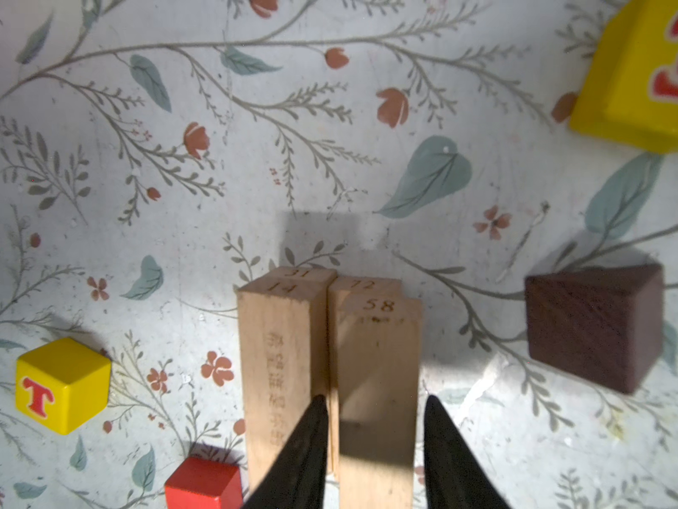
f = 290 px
**Are the gripper fingertips closer than 15 millimetres to the tan planks at x=287, y=352? Write 1 for yes and 0 for no.**
0

